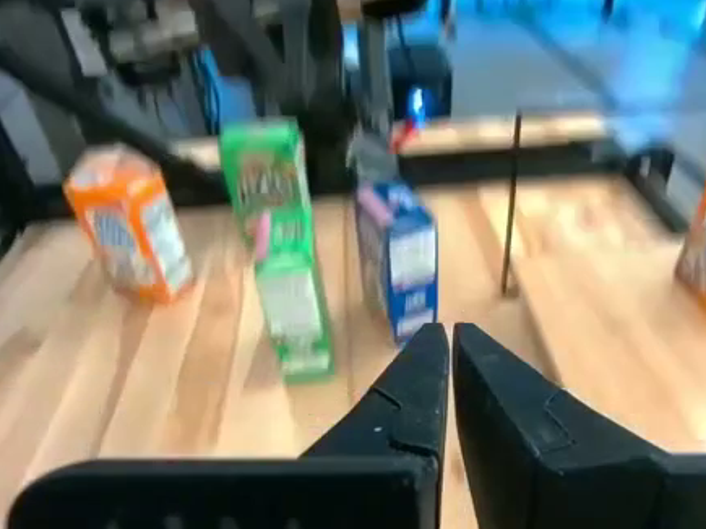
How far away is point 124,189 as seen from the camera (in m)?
0.47

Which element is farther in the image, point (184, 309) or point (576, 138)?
point (576, 138)

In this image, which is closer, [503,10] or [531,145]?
[531,145]

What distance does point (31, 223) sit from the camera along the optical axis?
677 mm

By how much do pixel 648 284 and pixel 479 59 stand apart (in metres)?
3.35

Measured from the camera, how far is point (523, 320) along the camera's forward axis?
461 millimetres

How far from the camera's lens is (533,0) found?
4.07m

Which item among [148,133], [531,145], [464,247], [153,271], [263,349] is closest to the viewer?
[263,349]

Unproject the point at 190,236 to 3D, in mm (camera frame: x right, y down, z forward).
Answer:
(-182, -32, 626)

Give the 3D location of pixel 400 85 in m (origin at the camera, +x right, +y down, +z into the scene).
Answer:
(0.190, -0.710, 2.090)

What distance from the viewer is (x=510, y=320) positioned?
1.519 ft

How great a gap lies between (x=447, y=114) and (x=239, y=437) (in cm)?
196.9

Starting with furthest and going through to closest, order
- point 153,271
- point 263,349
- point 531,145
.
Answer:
1. point 531,145
2. point 153,271
3. point 263,349

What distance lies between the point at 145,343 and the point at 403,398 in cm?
46.5

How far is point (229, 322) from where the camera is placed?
1.657 ft

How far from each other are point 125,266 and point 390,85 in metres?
1.70

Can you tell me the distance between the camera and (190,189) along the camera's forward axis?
665mm

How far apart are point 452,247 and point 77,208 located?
1.165 ft

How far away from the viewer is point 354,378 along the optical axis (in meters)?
0.43

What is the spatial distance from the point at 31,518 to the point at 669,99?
3.30 m

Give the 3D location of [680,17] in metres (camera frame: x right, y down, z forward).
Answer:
(2.355, -1.784, 3.542)

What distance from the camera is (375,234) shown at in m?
0.41

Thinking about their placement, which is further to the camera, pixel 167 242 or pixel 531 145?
pixel 531 145
